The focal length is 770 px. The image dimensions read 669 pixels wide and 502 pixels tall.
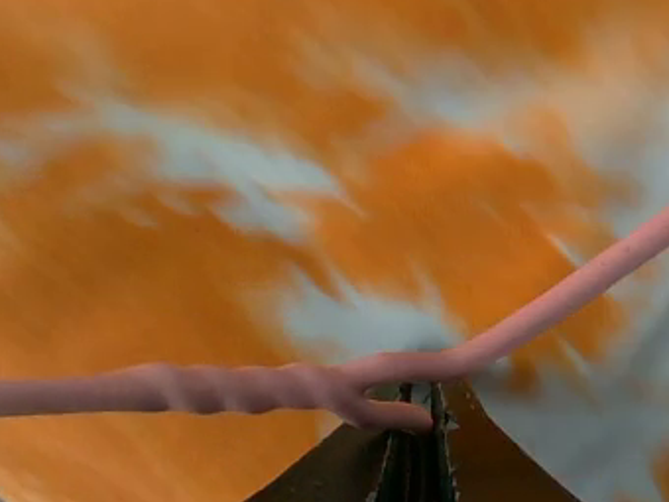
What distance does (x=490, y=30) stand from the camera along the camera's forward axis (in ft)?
0.351

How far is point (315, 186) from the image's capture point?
12.6 cm

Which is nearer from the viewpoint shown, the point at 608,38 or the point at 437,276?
the point at 608,38

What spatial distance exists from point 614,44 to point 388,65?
32 mm

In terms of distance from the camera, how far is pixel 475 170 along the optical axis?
0.384 feet

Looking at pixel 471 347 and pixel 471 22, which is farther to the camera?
pixel 471 347

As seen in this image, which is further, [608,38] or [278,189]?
[278,189]

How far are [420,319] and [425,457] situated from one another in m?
0.039

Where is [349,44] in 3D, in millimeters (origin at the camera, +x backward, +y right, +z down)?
(-113, 2, -30)

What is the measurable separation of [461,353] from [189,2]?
0.069 m

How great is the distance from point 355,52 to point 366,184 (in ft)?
0.069

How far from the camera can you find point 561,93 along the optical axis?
108 mm

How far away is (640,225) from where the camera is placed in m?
0.113

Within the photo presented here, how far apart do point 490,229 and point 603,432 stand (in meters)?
0.044

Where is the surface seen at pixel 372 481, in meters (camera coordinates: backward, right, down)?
(-0.086, 0.004, 0.026)

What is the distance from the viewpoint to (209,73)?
0.398 ft

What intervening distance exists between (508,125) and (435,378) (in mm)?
44

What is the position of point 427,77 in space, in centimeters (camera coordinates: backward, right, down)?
(-11.2, 1.4, -2.5)

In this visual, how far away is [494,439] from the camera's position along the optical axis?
9.9 centimetres

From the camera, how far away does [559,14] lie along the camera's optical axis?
0.340ft

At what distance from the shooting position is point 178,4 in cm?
11.8
